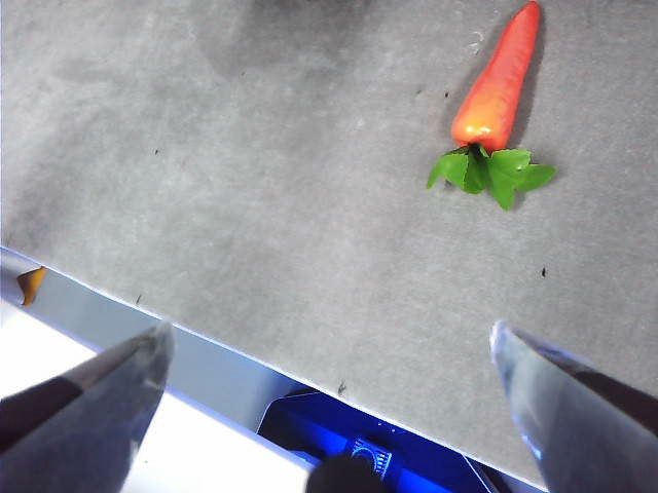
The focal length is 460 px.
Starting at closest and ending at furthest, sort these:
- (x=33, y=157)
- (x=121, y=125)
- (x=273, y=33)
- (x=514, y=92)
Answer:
(x=514, y=92), (x=273, y=33), (x=121, y=125), (x=33, y=157)

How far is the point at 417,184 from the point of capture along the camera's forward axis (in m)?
0.367

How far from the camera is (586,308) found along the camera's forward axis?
29.7 cm

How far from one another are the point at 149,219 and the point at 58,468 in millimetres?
406

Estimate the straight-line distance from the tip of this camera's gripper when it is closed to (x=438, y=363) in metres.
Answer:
0.207

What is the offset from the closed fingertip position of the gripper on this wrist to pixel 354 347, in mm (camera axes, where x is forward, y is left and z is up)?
(212, -13, -51)

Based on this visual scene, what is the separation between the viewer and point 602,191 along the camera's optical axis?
1.032 feet

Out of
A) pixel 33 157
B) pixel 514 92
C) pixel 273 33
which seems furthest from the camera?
pixel 33 157

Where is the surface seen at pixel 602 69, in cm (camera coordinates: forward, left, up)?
(34.0, -19.4, 12.9)

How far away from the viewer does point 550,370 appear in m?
0.105

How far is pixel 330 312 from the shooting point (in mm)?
361

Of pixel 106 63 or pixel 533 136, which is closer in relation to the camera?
pixel 533 136

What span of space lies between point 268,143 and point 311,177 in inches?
2.41

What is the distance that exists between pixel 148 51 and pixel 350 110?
286 mm

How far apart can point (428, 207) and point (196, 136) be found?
25.3cm

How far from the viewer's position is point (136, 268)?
0.447m

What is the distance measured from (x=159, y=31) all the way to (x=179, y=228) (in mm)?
264

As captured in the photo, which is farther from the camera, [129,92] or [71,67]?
[71,67]

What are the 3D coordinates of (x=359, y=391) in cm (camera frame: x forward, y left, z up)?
(33.4, -1.6, -10.6)

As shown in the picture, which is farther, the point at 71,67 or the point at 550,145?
the point at 71,67

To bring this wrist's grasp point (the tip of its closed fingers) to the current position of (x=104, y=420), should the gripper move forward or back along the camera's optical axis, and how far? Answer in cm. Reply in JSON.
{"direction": "back", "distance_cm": 3.8}

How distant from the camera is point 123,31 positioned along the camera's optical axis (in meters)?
0.574

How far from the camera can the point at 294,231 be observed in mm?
394

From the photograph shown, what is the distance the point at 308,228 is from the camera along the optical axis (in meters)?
0.390

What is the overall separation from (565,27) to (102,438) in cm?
40.7

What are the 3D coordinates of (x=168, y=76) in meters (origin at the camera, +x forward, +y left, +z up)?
(0.516, 0.187, 0.187)

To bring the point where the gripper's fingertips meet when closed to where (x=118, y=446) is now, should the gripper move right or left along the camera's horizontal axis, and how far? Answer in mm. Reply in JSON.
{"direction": "left", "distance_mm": 48}
